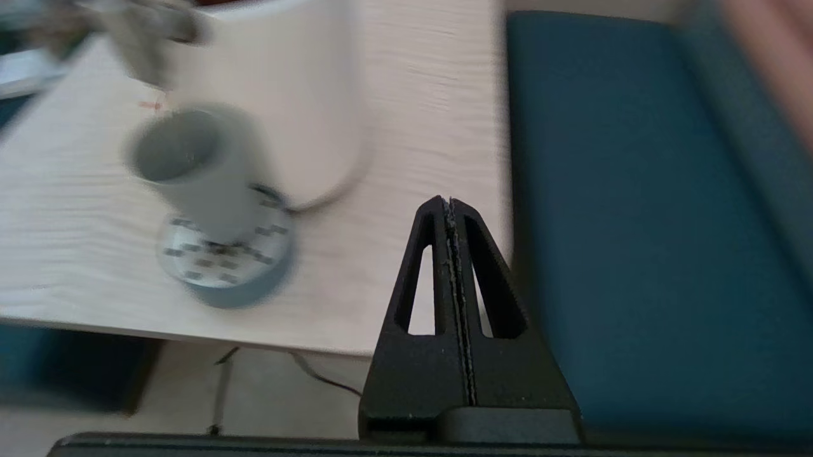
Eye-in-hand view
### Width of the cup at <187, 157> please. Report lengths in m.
Maybe 0.071 m.

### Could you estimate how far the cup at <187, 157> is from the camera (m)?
Roughly 0.352 m from the viewpoint.

